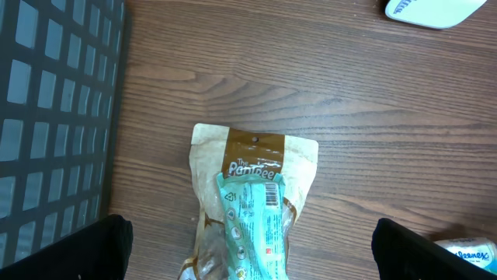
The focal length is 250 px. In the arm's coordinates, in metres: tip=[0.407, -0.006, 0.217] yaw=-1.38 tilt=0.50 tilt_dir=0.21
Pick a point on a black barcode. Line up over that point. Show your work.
Black barcode: at (272, 186)
Where the gripper would land: (249, 178)
Error right in the image ≈ 0.025 m
Error up in the image ≈ -0.008 m
Image right, in the arm's axes = (cos(yaw), sin(yaw)) = (cos(-1.38), sin(-1.38)) = (0.190, -0.982)
Image up, in the arm's axes = (-sin(yaw), cos(yaw)) = (0.982, 0.190)
Move = error right × image right + error up × image up = 0.025 × (0.190, -0.982) + (-0.008) × (0.982, 0.190) = (-0.003, -0.026) m
Target = tip + move = (0.407, -0.006) + (-0.003, -0.026) = (0.404, -0.032) m
Distance to move = √((-0.003)² + (-0.026)²) = 0.026 m
Lined up already (within 0.02 m)? 0.026 ≥ 0.02, so no
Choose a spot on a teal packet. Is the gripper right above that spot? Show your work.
Teal packet: at (251, 193)
Where the gripper would land: (249, 178)
Error right in the image ≈ 0.001 m
Error up in the image ≈ -0.015 m
Image right, in the arm's axes = (cos(yaw), sin(yaw)) = (cos(-1.38), sin(-1.38)) = (0.190, -0.982)
Image up, in the arm's axes = (-sin(yaw), cos(yaw)) = (0.982, 0.190)
Move = error right × image right + error up × image up = 0.001 × (0.190, -0.982) + (-0.015) × (0.982, 0.190) = (-0.015, -0.004) m
Target = tip + move = (0.407, -0.006) + (-0.015, -0.004) = (0.392, -0.010) m
Distance to move = √((-0.015)² + (-0.004)²) = 0.016 m
Lined up (within 0.02 m)? 0.016 < 0.02, so yes
